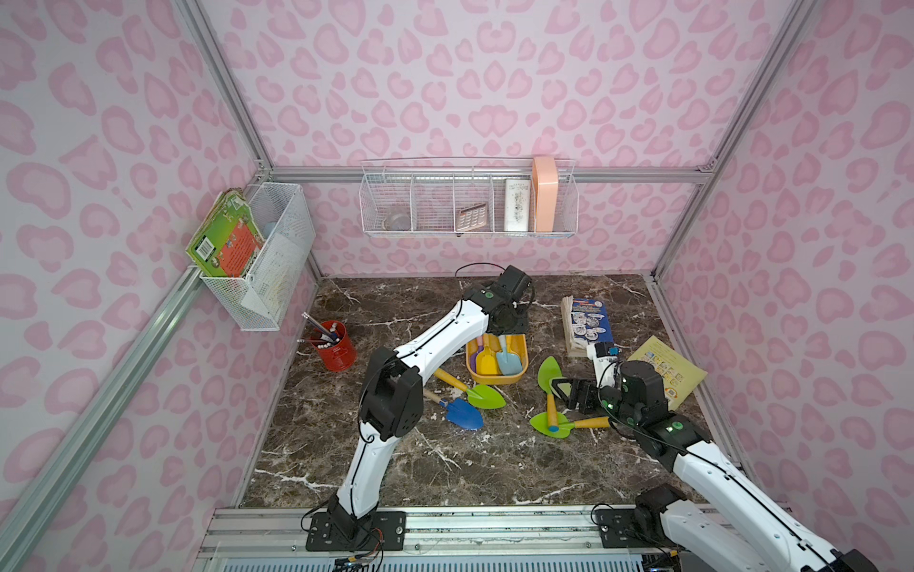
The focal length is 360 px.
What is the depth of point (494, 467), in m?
0.83
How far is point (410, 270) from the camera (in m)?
1.27
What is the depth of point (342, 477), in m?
0.83
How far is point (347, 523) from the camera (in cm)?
63.4
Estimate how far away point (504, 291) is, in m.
0.72
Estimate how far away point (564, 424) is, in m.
0.89
